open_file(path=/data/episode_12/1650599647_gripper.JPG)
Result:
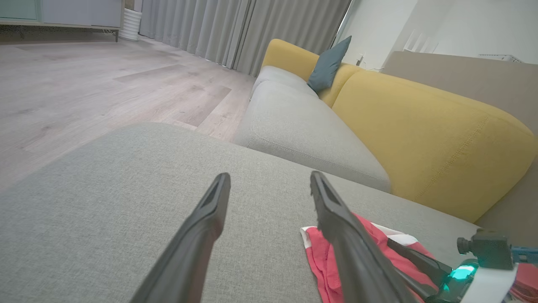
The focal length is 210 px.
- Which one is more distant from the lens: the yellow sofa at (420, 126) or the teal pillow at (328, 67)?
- The teal pillow.
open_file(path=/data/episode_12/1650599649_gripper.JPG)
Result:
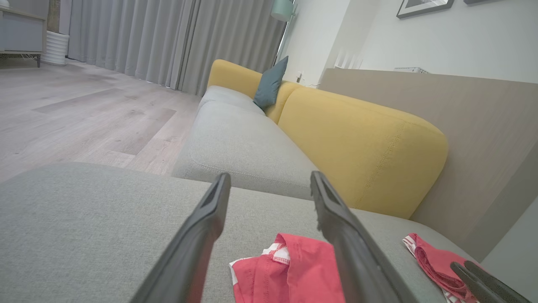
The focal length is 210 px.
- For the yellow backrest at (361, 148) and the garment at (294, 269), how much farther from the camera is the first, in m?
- 0.51m.
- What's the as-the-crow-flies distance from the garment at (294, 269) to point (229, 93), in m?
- 2.13m.
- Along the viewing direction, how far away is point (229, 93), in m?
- 2.14m.
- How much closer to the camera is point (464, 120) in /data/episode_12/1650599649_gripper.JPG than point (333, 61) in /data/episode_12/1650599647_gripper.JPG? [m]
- 1.00m.
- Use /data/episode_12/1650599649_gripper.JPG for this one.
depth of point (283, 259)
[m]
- 0.24m.
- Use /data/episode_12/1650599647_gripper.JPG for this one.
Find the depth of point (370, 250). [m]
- 0.06m.
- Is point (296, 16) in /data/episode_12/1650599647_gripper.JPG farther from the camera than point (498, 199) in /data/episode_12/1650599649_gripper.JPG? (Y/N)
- Y.
